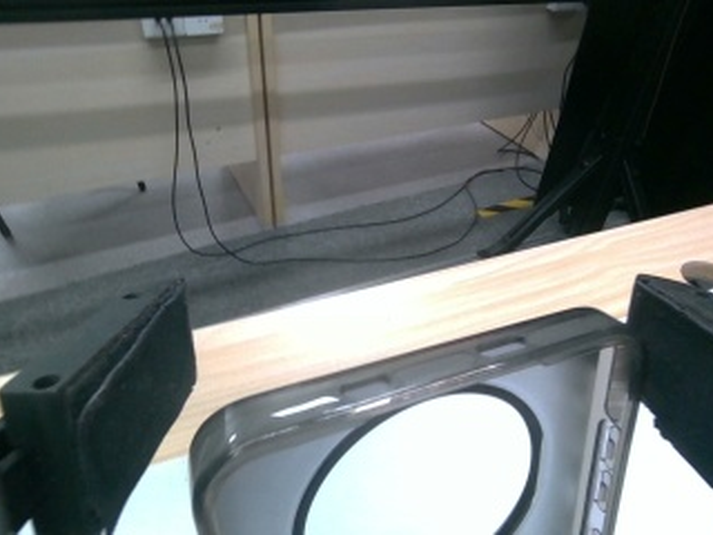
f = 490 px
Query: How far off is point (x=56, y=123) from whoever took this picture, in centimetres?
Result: approx. 108.1 cm
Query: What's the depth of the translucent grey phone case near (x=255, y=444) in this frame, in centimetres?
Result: approx. 6.7 cm
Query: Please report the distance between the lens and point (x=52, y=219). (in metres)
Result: approx. 1.608 m
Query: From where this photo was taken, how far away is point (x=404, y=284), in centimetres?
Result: approx. 36.2 cm
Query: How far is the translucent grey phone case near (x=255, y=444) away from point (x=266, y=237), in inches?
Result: approx. 60.7 in
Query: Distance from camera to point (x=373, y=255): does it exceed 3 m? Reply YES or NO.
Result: NO
